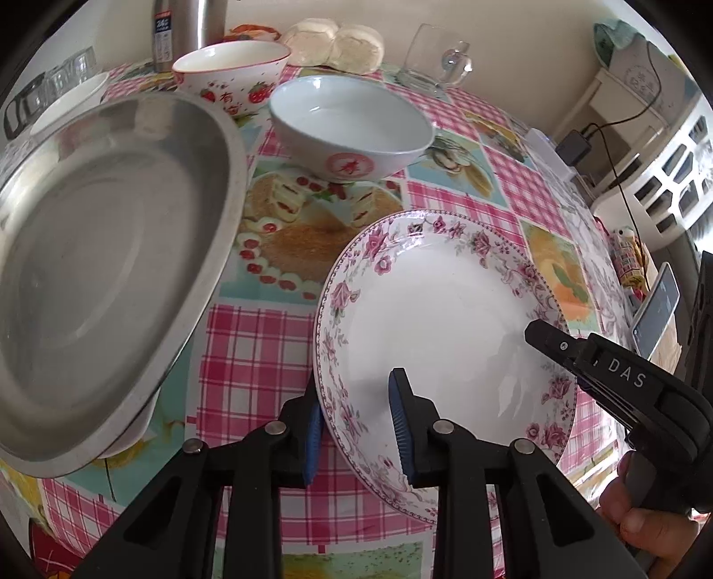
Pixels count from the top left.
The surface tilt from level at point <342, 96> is 48 deg.
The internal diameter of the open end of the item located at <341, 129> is 10.7 cm.
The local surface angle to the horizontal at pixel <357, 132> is 9 deg.
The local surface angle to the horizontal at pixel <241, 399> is 0 deg.
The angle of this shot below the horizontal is 60 deg.
